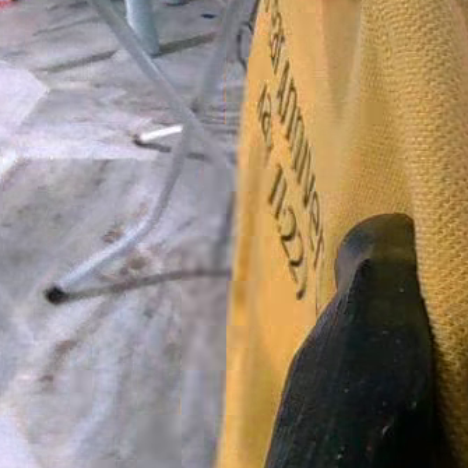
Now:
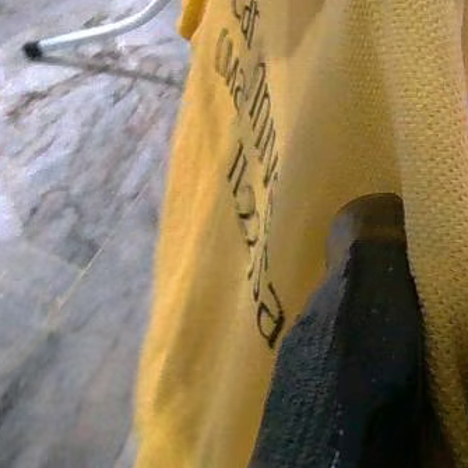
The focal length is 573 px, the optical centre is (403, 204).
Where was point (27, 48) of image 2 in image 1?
[50, 292]
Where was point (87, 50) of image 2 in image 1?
[110, 270]
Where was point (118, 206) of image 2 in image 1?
[173, 453]
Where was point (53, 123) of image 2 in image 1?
[90, 372]
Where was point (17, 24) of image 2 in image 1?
[38, 267]
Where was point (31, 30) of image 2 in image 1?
[52, 268]
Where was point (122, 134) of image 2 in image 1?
[163, 357]
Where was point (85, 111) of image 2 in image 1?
[119, 343]
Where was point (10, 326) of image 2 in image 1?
out of view
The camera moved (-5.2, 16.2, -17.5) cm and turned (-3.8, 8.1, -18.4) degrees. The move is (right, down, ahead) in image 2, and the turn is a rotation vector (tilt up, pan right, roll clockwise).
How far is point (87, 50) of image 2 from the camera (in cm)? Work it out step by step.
Same point in image 1: (110, 270)
Lens distortion: small
Corrected for the turn = (110, 270) rotated by (3.8, -8.1, 18.4) degrees = (0, 119)
Parallax in x = 0 - 87 = -87 px
Pixels from centre = 0 - 403 = -403 px
Depth = (focal length × move right - pixels from centre × move ahead) / parallax = (573 × (-5.2) - (-403) × (-17.5)) / (-87) = (-2979.6 - 7052.5) / (-87) = -10032.1 / (-87) = 115.3 cm
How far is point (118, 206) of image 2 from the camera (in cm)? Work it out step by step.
Same point in image 1: (173, 453)
Lens distortion: small
Corrected for the turn = (173, 453) rotated by (3.8, -8.1, 18.4) degrees = (14, 325)
Parallax in y = 325 - 206 = 119 px
Pixels from centre = 325 - 204 = 121 px
Depth = (focal length × move down - pixels from centre × move ahead) / parallax = (573 × 16.2 - 121 × (-17.5)) / 119 = (9282.6 - (-2117.5)) / 119 = 11400.1 / 119 = 95.8 cm
